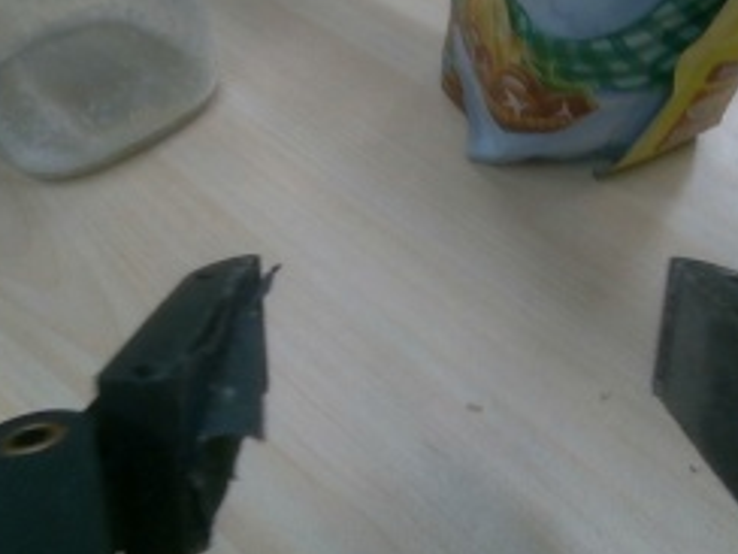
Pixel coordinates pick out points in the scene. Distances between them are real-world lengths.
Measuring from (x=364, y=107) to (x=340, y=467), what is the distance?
4.63 inches

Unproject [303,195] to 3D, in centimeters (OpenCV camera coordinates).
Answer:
(-1.9, -2.4, 19.1)

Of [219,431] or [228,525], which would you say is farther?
[228,525]

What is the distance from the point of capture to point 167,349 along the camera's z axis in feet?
0.236

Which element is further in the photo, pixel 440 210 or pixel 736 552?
pixel 440 210

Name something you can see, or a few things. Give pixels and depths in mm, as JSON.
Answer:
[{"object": "jar", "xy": [68, 46], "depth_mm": 167}]

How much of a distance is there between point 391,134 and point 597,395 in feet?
0.328

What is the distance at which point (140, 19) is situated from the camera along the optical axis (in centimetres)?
17.5

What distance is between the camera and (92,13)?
16.5 cm

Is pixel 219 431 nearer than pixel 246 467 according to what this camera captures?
Yes

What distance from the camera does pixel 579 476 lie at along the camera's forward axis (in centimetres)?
14.2

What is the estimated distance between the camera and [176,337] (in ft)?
0.244

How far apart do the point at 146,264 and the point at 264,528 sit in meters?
0.077

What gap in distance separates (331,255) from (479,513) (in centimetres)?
7.6

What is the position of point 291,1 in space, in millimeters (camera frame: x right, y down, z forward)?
(-29, -105, 248)

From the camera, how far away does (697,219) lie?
0.182 metres

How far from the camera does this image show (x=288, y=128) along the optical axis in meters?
0.207

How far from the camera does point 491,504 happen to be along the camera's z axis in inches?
5.50
